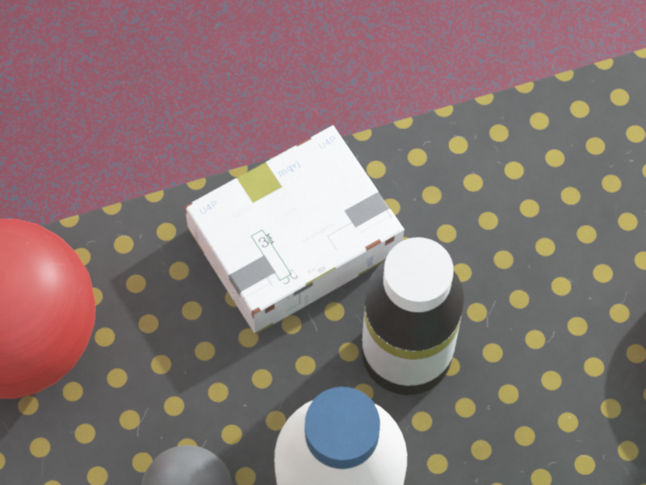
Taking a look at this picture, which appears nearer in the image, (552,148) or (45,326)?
(45,326)

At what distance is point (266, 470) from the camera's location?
0.885 meters

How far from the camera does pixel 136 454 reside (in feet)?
2.912

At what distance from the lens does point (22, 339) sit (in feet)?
2.749

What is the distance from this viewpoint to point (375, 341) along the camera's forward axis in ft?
2.804

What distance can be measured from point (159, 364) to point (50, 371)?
68 millimetres

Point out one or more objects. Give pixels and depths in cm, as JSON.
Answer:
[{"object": "box", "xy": [294, 229], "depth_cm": 90.2}]

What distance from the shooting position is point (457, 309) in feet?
2.733

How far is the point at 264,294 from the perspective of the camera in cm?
88.9

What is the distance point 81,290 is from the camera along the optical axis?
0.860 m

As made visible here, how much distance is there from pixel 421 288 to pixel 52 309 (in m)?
0.170

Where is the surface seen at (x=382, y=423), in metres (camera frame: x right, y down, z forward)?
(0.024, 0.074, 0.762)

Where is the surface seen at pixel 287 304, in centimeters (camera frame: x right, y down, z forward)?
(-1.7, 3.0, 90.0)

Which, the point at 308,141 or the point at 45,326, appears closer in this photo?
the point at 45,326

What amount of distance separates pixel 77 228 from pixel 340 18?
87.6 centimetres

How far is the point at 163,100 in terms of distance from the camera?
173.8cm

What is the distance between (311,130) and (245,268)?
0.842 meters
